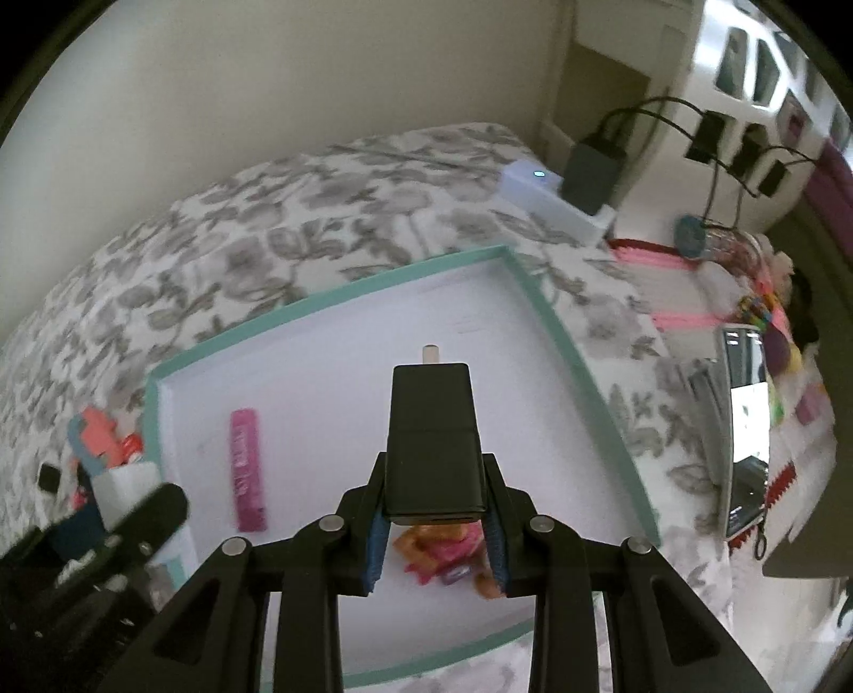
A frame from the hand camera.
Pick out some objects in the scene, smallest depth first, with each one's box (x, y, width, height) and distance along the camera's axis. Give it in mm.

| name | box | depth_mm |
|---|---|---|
| pink eraser stick | [230, 409, 37, 123] | 164 |
| black power adapter | [560, 133, 66, 83] | 205 |
| white tray with green rim | [144, 246, 515, 441] | 209 |
| white power strip | [498, 159, 118, 87] | 262 |

